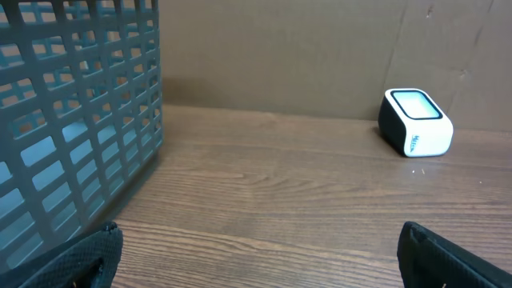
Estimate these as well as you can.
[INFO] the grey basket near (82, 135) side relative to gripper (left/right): left
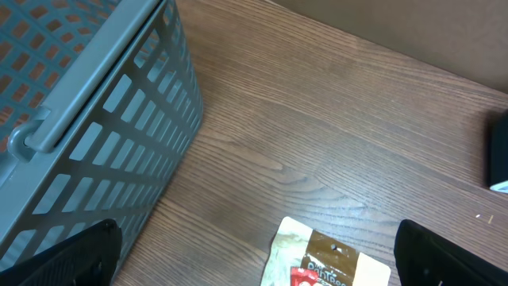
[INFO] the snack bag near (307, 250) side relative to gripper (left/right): right
